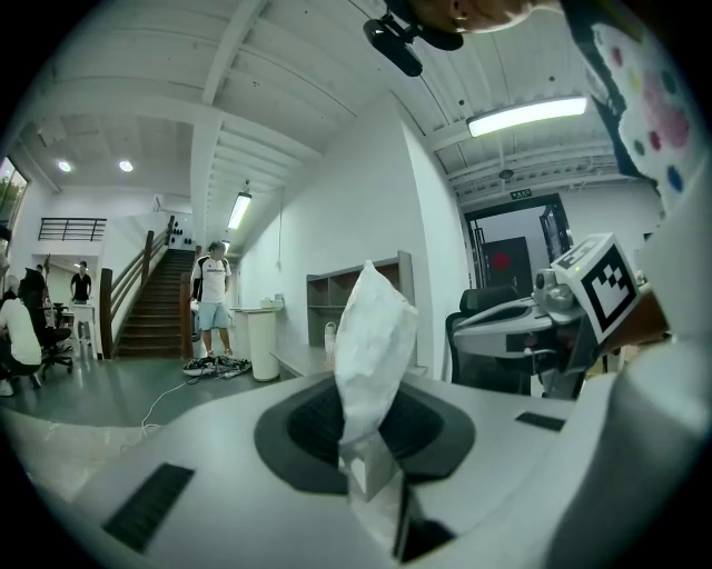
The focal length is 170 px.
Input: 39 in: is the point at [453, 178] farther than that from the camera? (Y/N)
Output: Y
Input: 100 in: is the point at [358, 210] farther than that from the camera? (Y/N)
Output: N
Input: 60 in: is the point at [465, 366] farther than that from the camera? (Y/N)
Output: N
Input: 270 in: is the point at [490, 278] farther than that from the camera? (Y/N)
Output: N
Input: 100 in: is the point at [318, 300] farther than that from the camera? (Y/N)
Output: N
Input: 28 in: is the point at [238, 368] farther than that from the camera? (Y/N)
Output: Y
